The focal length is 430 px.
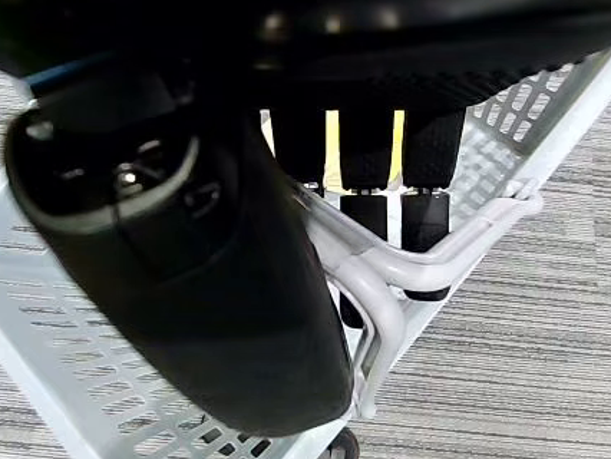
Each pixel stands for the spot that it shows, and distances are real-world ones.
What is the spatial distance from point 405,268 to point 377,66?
5.8 cm

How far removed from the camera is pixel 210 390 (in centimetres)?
7.5

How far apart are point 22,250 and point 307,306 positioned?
0.295m

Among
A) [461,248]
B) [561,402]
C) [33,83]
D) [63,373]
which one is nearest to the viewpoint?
[33,83]

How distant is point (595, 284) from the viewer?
0.584 m

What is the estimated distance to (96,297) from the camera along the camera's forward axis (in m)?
0.059

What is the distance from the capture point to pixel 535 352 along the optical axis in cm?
56.3

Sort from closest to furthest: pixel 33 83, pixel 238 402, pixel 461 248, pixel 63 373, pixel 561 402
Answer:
pixel 33 83, pixel 238 402, pixel 461 248, pixel 63 373, pixel 561 402

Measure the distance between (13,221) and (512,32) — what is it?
12.62 inches

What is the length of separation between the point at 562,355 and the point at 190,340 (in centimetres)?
63.8

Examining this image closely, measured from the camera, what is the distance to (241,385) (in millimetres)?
74

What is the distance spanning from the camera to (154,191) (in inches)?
1.96

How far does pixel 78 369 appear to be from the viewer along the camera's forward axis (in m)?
0.257

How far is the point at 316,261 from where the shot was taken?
7.6 centimetres

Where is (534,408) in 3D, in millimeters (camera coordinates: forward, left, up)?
(544, -303, -236)

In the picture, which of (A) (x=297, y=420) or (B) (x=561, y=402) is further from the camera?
(B) (x=561, y=402)

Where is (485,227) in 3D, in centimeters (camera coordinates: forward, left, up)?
(13.4, -5.8, 0.1)

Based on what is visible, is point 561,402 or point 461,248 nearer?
point 461,248

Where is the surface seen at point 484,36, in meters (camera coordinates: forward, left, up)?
(0.052, -0.022, 0.024)

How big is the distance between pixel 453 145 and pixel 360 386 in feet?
0.274

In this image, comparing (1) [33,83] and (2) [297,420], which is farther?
(2) [297,420]

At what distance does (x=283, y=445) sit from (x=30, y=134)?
0.209 m

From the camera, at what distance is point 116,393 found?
0.255m
